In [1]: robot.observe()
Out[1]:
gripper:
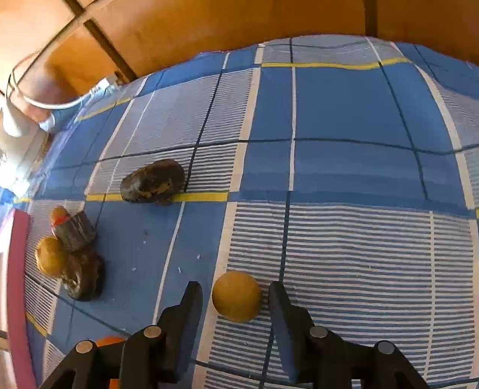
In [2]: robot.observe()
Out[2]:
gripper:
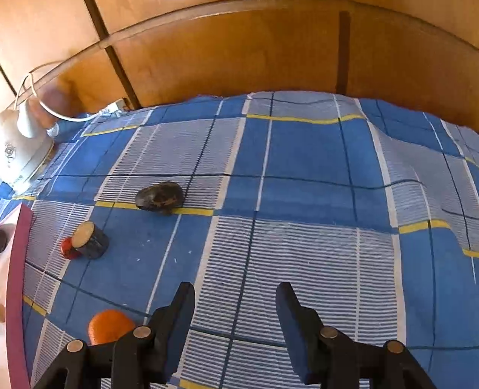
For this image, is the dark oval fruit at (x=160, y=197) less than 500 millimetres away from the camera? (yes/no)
yes
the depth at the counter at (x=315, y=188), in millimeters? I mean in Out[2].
222 millimetres
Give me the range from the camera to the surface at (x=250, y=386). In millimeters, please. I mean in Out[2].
122 millimetres
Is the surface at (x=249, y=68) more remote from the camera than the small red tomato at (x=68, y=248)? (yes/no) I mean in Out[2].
yes
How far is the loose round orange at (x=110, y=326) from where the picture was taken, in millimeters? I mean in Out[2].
133 millimetres
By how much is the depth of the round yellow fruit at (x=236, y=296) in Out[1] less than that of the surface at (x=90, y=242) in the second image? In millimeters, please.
94 millimetres
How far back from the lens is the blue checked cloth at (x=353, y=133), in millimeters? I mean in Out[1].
153 millimetres
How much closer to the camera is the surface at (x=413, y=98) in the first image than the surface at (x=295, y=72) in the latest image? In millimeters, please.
185 millimetres
